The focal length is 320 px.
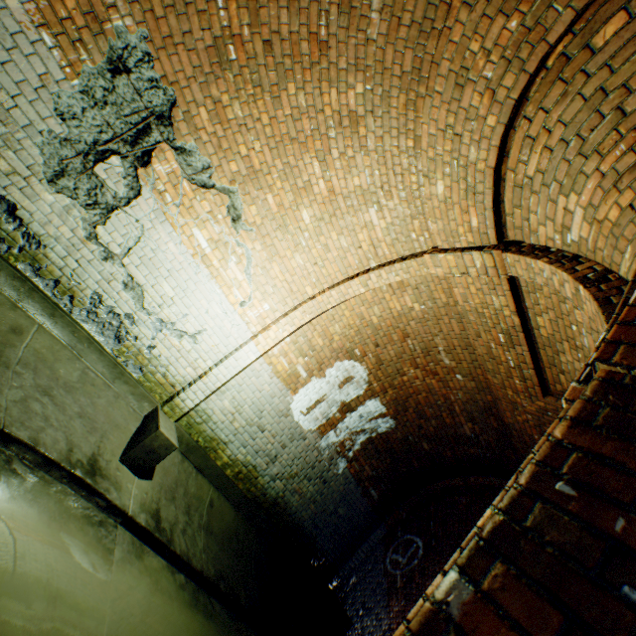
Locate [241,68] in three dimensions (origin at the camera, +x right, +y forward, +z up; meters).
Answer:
(-0.81, 3.38, 2.65)

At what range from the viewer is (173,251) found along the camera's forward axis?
419 centimetres

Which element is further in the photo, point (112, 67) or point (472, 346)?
point (472, 346)

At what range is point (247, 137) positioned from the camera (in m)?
3.91

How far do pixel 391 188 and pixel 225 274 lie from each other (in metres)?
2.59

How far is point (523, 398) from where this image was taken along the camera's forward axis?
4695 millimetres

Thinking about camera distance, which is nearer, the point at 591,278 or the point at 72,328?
the point at 591,278

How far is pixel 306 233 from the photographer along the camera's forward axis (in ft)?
15.7

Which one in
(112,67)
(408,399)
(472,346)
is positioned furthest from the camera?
(408,399)

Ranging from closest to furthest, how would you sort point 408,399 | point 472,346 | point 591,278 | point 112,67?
1. point 591,278
2. point 112,67
3. point 472,346
4. point 408,399

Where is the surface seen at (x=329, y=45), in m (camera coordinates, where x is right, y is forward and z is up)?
(0.12, 3.20, 2.75)

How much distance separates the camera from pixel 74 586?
2.27m

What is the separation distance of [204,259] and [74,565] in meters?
3.38

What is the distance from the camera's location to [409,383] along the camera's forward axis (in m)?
6.02

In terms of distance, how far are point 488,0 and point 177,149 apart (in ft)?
10.5

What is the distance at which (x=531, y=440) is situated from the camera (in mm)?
5172

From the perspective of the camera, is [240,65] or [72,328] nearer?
[240,65]

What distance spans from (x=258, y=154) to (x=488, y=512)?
14.0 ft

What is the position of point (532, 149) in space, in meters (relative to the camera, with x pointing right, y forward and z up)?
(1.84, 2.73, 1.45)

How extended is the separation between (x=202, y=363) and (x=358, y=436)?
11.2 feet

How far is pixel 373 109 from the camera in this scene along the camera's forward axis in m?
3.56

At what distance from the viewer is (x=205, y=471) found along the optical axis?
4.95 m

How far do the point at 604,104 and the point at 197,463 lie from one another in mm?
5943
